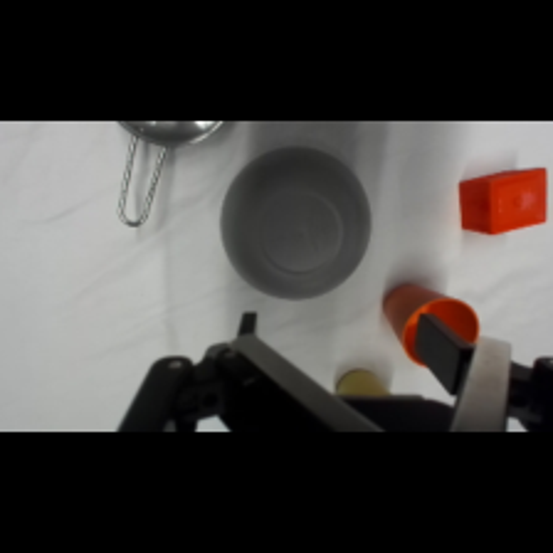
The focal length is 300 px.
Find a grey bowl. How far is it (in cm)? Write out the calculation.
Location: (297, 223)
Endpoints: (220, 223), (369, 223)
Size in the image = 369 − 220 = 149 px
Physical size ≈ 16.1 cm
Distance from the camera = focal length × physical size / size in the image = 300 × 16.1 / 149 = 32.4 cm
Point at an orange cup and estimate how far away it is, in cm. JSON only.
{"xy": [403, 309], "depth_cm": 33.4}
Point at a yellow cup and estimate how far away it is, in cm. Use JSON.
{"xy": [361, 381], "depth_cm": 38.9}
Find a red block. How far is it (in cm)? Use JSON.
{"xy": [502, 201], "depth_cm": 30.9}
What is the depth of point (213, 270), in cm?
36.9
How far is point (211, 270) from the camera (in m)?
0.37
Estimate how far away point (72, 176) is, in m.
0.34
